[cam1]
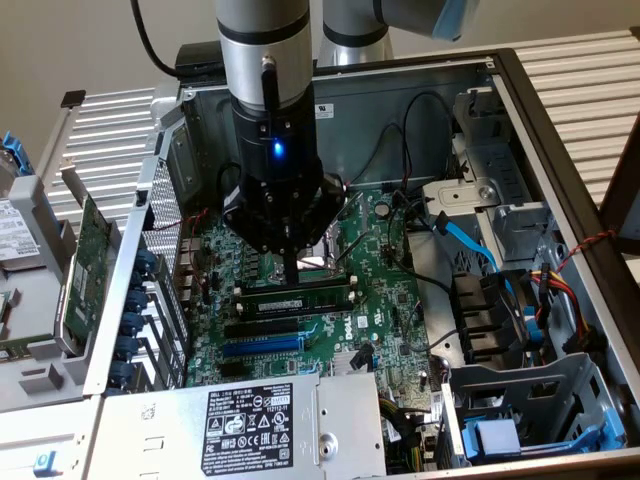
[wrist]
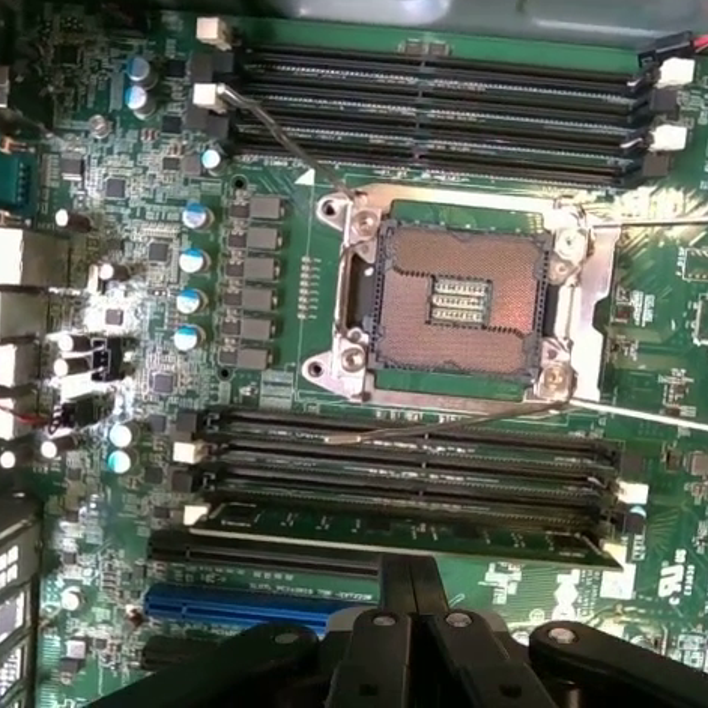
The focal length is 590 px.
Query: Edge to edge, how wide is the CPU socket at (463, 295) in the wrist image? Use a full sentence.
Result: To fit around the CPU socket at (463, 295) in the wrist image, the fingers should spread 58 millimeters.
